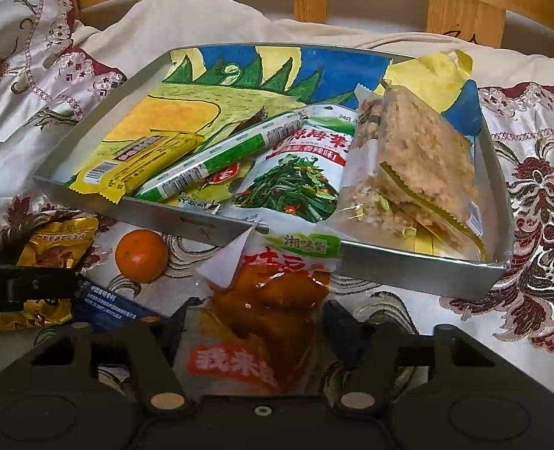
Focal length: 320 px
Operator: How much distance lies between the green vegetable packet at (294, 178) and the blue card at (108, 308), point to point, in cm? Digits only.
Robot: 13.8
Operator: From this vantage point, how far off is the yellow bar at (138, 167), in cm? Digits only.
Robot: 20.6
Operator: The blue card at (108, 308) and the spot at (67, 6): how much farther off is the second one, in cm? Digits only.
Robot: 19.4
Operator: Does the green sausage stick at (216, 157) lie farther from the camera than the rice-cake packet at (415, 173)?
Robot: Yep
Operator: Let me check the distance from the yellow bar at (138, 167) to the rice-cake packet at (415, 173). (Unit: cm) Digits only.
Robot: 17.3
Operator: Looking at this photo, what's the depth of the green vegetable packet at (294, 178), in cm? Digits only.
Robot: 19.7
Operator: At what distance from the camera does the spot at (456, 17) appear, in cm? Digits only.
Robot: 32.7
